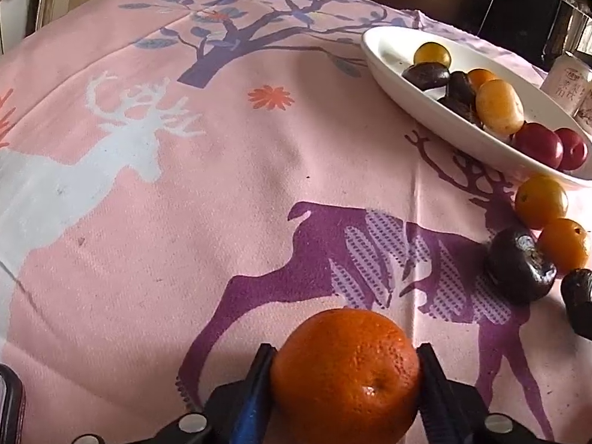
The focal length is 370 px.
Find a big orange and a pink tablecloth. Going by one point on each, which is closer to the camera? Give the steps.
Big orange: at (346, 383), depth ≈ 9.2 cm
Pink tablecloth: at (110, 240), depth ≈ 13.5 cm
Depths: 9.2 < 13.5
Closer: big orange
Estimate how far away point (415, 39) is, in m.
0.342
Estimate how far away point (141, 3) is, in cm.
30.8
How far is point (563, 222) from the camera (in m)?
0.188
